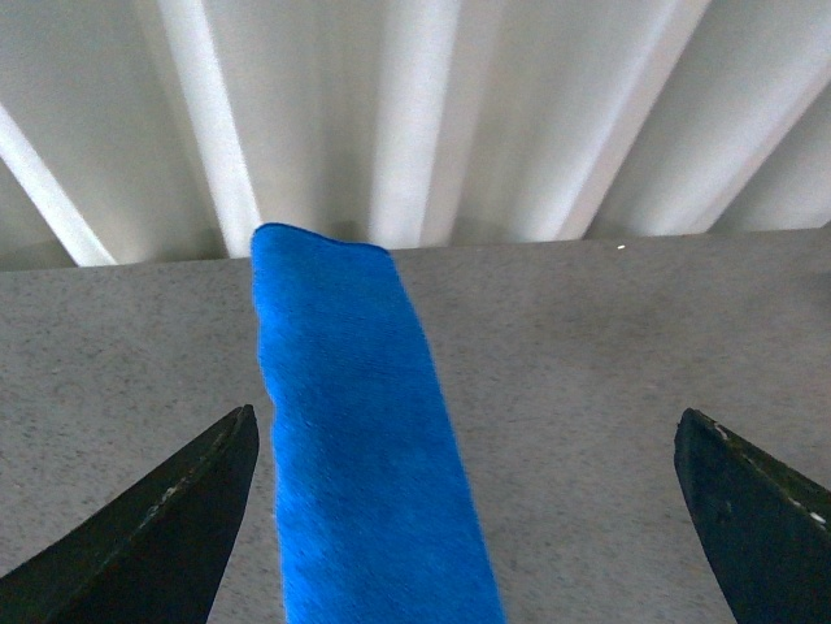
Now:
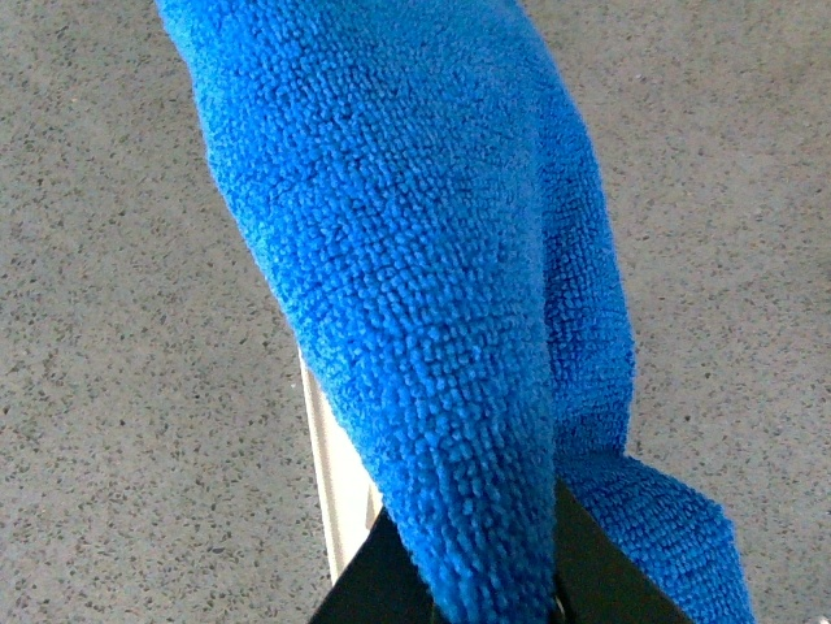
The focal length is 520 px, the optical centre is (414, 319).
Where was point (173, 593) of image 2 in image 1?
out of view
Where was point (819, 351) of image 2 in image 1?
[638, 493]
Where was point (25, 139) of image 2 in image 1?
[122, 356]
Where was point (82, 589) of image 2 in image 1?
out of view
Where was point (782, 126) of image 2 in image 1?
[600, 349]
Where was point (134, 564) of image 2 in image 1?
out of view
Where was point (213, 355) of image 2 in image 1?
hidden
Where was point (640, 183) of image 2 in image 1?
[509, 384]
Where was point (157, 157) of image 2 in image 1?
[202, 367]
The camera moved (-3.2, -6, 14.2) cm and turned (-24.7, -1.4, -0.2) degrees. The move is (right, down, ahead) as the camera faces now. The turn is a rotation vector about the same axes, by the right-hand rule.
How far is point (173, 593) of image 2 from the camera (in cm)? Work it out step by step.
Same point in image 1: out of view, so can't triangulate
Depth by eye ≈ 22.2 cm
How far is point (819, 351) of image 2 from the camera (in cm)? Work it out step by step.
Same point in image 1: (638, 493)
Lens distortion: small
With the camera's turn undone = (638, 493) rotated by (24.7, 1.4, 0.2) degrees = (642, 264)
Parallax in x = 642 - 819 = -177 px
Pixels from centre = 642 - 414 = 228 px
Depth = (focal length · move right - pixels from centre · move ahead) / parallax = (520 · (-3.2) - 228 · 14.2) / (-177) = (-1664 - 3237.6) / (-177) = -4901.6 / (-177) = 27.7 cm
